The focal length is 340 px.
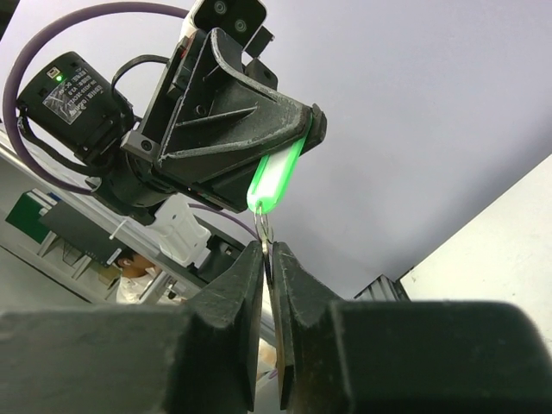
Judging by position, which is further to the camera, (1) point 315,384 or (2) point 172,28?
(2) point 172,28

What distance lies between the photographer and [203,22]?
0.774 ft

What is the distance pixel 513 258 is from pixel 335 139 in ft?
1.229

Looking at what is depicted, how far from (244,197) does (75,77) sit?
0.152m

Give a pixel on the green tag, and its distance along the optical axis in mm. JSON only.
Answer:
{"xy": [276, 179], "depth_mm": 142}

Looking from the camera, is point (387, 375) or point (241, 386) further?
point (241, 386)

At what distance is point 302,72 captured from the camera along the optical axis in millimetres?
639

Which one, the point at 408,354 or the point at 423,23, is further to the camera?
the point at 423,23

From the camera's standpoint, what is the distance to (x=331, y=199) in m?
0.734

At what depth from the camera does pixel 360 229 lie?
76.0 cm

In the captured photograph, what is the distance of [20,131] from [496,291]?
646mm

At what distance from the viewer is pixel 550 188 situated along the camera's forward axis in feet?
1.914

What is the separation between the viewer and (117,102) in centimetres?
24.9

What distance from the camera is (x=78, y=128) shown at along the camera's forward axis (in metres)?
0.236

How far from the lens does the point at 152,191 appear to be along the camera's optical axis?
263 millimetres

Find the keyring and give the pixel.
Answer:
[261, 231]

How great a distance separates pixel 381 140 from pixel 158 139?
572 mm

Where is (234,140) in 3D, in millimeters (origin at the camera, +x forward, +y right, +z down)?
(170, -20, -33)

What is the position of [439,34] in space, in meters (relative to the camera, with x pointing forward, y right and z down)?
(0.610, 0.300, -0.312)
